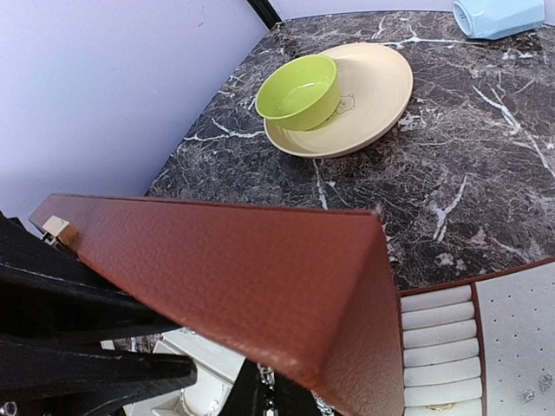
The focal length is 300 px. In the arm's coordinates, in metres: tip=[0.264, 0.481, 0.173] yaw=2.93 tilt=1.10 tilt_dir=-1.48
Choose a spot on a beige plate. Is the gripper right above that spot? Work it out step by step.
Beige plate: at (375, 73)
Where the gripper would land: (371, 363)
Gap right in the image: about 0.074 m
Gap up in the image: about 0.326 m
Image right, in the arm's axes = (cos(yaw), sin(yaw)) = (cos(2.93), sin(2.93)) = (-0.978, 0.210)
Image up, in the arm's axes = (-sin(yaw), cos(yaw)) = (-0.210, -0.978)
Move = gap right * image right + gap up * image up = 0.074 * (-0.978, 0.210) + 0.326 * (-0.210, -0.978) = (-0.141, -0.303) m
Goal = tip + move = (0.264, 0.481) + (-0.141, -0.303) = (0.123, 0.178) m
Distance to move = sqrt((-0.141)^2 + (-0.303)^2) = 0.334 m
Lined up (within 0.02 m)? 0.334 >= 0.02, so no
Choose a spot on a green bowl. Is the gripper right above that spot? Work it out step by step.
Green bowl: at (297, 99)
Where the gripper would land: (371, 363)
Gap right in the image: about -0.035 m
Gap up in the image: about 0.323 m
Image right, in the arm's axes = (cos(yaw), sin(yaw)) = (cos(2.93), sin(2.93)) = (-0.978, 0.210)
Image up, in the arm's axes = (-sin(yaw), cos(yaw)) = (-0.210, -0.978)
Move = gap right * image right + gap up * image up = -0.035 * (-0.978, 0.210) + 0.323 * (-0.210, -0.978) = (-0.034, -0.323) m
Goal = tip + move = (0.264, 0.481) + (-0.034, -0.323) = (0.230, 0.158) m
Distance to move = sqrt((-0.034)^2 + (-0.323)^2) = 0.325 m
Lined up (within 0.02 m)? 0.325 >= 0.02, so no
